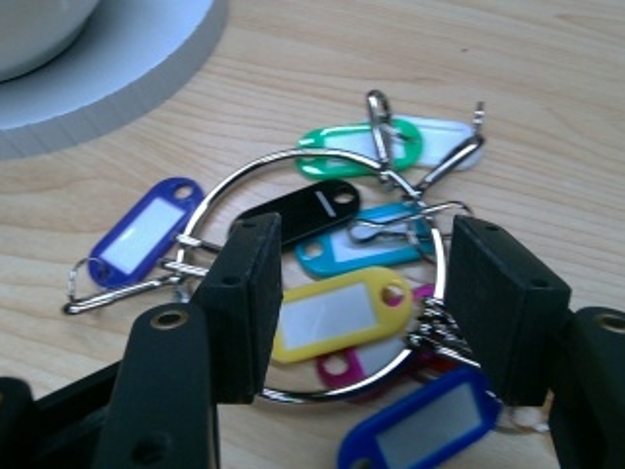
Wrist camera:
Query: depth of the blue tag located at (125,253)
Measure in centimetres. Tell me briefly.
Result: The depth of the blue tag located at (125,253) is 14.2 centimetres.
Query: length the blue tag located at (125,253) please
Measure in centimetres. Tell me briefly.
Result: At full length, the blue tag located at (125,253) measures close to 4.8 centimetres.
